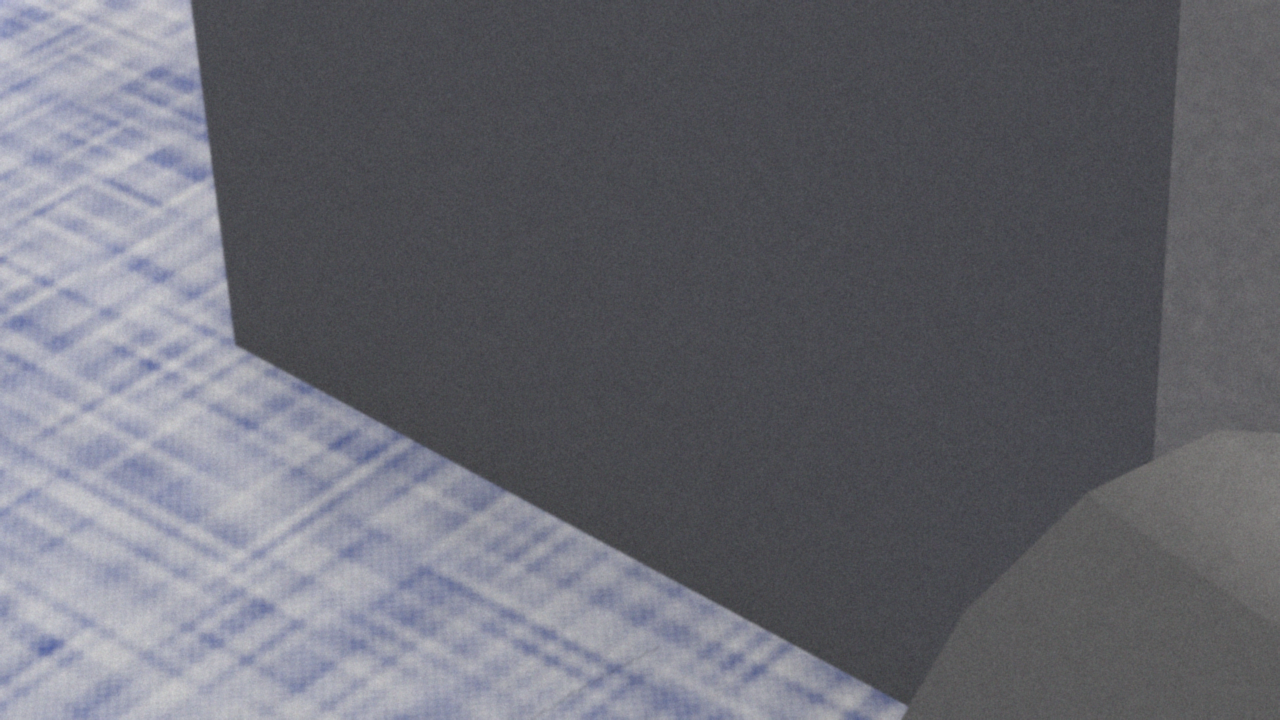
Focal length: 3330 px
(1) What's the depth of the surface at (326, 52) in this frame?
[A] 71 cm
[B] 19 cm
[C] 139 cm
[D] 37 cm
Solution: [A] 71 cm
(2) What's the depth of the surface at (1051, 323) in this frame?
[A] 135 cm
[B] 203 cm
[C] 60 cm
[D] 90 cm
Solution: [C] 60 cm
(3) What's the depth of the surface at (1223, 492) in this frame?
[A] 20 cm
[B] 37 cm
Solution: [B] 37 cm
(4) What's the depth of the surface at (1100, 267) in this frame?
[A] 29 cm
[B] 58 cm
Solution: [B] 58 cm
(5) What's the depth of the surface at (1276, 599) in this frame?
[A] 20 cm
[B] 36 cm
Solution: [B] 36 cm
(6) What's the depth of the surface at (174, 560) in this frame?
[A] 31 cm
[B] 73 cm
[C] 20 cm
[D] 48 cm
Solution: [B] 73 cm
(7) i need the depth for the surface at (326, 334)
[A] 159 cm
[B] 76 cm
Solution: [B] 76 cm
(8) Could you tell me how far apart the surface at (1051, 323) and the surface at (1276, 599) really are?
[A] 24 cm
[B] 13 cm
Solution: [A] 24 cm
